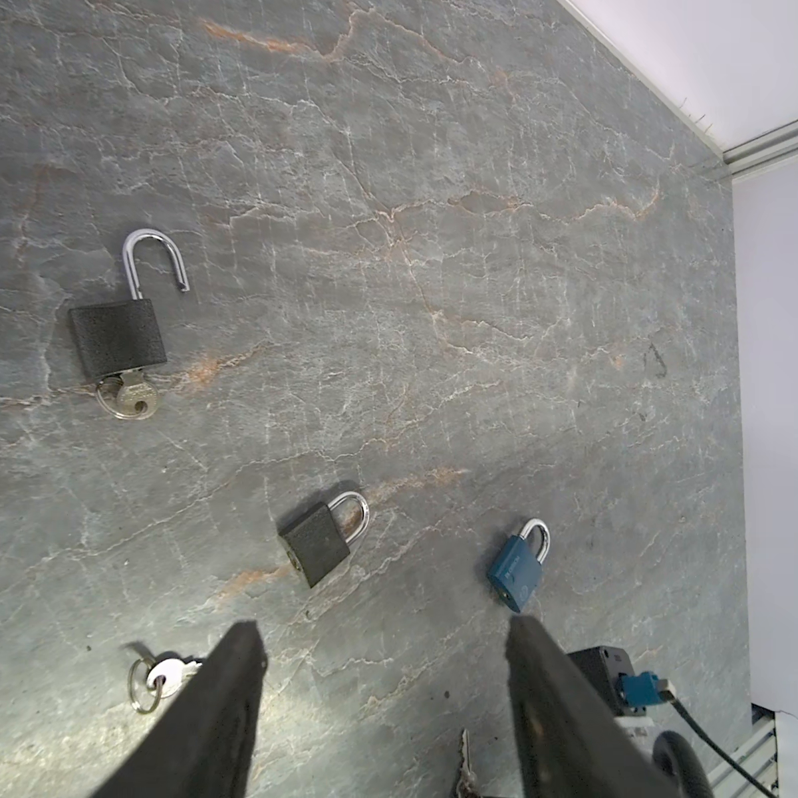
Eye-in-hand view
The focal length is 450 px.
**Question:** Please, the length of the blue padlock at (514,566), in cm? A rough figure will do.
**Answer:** Around 7 centimeters.

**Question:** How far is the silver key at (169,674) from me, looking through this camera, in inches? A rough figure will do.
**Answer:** Around 8 inches.

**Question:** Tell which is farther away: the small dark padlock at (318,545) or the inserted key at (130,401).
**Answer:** The small dark padlock.

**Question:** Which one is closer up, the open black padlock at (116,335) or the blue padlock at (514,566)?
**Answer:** The open black padlock.

